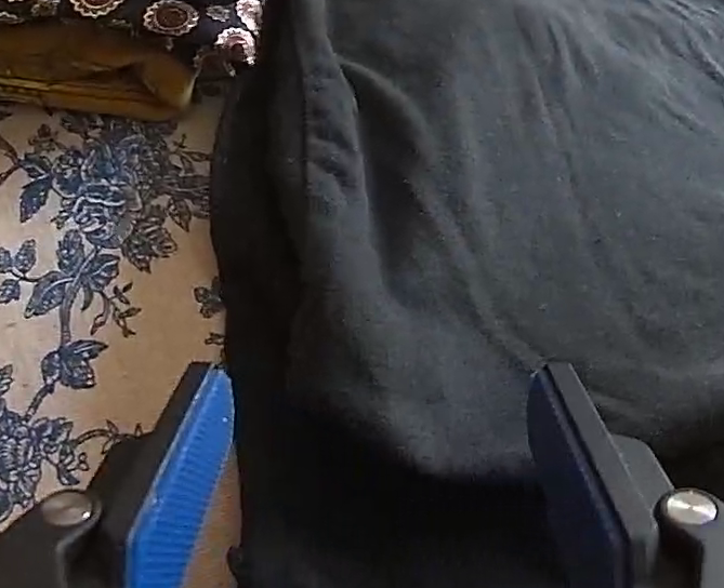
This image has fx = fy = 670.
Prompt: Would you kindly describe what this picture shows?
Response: A gripper with blue-lined jaws is held over a large dark cloth lying on a beige fabric with blue flowers, with a dark patterned cloth and a mustard-coloured folded item at the top left.

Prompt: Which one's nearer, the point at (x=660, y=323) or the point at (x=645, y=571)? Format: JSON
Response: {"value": "point at (x=645, y=571)"}

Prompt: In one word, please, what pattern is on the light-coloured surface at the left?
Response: Floral

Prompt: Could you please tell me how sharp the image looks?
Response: Slightly soft and grainy

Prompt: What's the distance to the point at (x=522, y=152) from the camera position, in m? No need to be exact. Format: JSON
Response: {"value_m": 0.20}

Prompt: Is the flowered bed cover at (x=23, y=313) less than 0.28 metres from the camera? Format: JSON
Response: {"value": true}

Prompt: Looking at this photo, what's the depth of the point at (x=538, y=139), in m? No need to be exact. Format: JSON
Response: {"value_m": 0.21}

